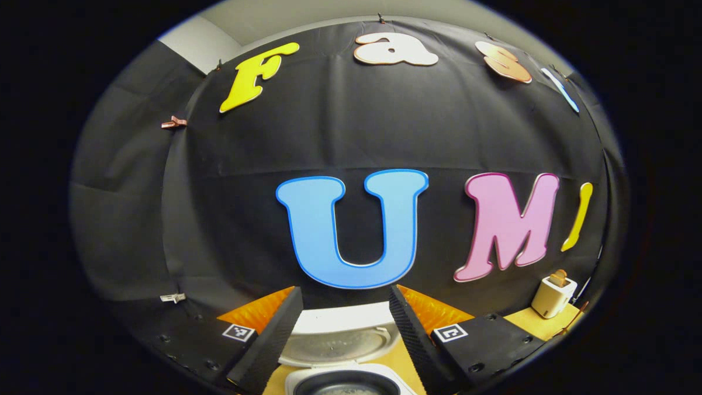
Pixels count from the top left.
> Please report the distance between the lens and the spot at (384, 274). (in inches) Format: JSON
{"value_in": 15.5}
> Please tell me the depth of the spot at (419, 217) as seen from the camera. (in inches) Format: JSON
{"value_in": 14.9}
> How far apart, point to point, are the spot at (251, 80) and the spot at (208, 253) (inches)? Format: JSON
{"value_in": 26.5}
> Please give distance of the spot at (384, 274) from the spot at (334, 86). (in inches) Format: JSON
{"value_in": 21.5}
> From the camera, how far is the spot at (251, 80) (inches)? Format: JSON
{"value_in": 17.5}
